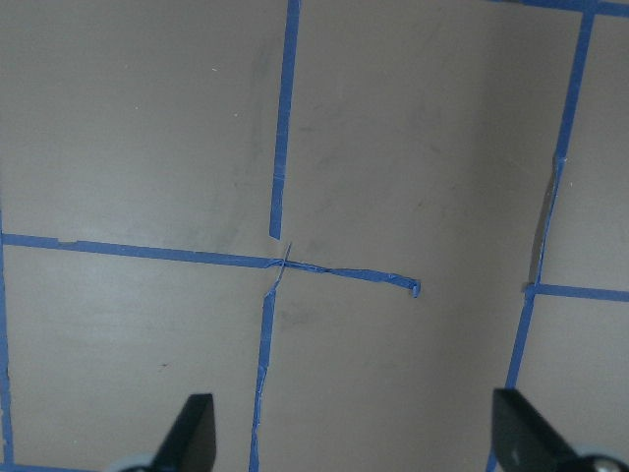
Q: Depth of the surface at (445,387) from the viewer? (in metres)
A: Approximately 0.437m.
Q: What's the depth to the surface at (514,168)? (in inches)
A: Approximately 15.4in.
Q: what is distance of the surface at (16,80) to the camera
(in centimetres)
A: Approximately 37.1cm.
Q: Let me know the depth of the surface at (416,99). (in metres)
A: Approximately 0.378m.
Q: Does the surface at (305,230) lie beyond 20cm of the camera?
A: Yes.
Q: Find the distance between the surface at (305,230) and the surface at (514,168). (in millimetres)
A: Approximately 187mm.
